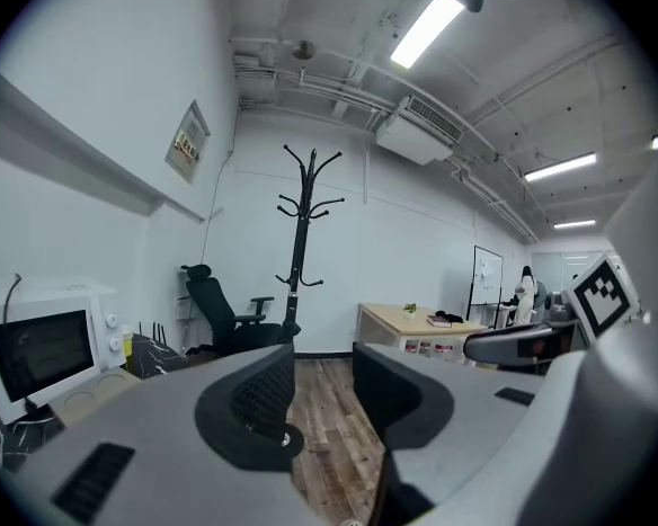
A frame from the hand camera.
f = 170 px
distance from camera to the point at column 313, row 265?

1.91 m

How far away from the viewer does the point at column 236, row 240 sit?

1.66 m

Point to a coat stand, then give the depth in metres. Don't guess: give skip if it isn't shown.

column 298, row 234, 0.80 m

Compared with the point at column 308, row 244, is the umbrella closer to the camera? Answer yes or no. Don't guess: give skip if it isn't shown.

skip

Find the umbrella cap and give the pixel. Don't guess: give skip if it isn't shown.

skip

